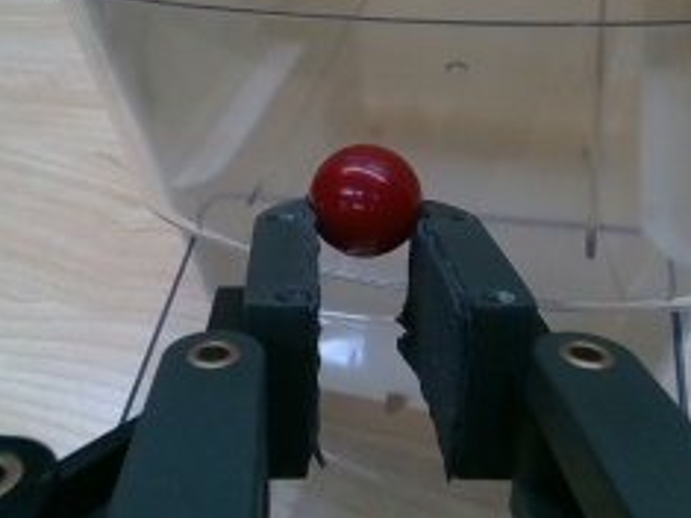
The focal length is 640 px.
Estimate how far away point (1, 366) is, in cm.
25.8
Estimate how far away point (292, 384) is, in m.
0.078
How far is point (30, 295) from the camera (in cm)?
28.3
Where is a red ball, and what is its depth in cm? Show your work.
Location: (366, 201)
Endpoints: (366, 145), (366, 257)
Apparent size = 257 − 145 = 112 px
Physical size ≈ 1.9 cm
Depth = focal length × physical size ÷ apparent size = 640 × 1.9 ÷ 112 = 10.9 cm
